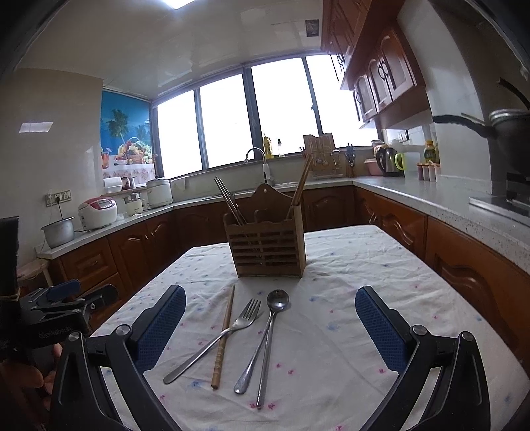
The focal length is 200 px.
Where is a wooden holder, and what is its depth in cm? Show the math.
Position in the image: (267, 247)
Edge pixels: (259, 186), (268, 276)
Apparent size = sqrt((268 - 259)^2 + (276 - 186)^2) = 90 px
True size ≈ 19.0 cm
Distance from the camera = focal length * true size / apparent size = 200 * 19.0 / 90 = 42.2 cm
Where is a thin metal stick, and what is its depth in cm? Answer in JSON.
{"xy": [265, 361], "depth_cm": 19.9}
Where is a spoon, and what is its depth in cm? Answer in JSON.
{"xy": [278, 300], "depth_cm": 29.5}
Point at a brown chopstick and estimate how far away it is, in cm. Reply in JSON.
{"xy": [224, 335], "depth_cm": 25.0}
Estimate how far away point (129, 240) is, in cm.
110.3
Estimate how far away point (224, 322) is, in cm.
27.8
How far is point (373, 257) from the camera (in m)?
0.40
